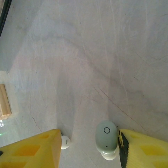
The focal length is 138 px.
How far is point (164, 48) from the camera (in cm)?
7.5
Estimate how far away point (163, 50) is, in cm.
7.5
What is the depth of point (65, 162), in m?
0.144
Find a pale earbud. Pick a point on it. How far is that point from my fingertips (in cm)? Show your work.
Where the fingertips would meet: pixel (89, 136), depth: about 9.3 cm
Pale earbud: pixel (106, 139), depth: about 9.4 cm
Ahead = object depth - fingertip depth = 9.4 - 9.3 = 0.1 cm
Right of the fingertips: about 1.2 cm
Down from the fingertips: about 0.3 cm
Distance = sqrt(ahead^2 + right^2 + down^2) = sqrt(0.1^2 + 1.2^2 + 0.3^2) = 1.2 cm
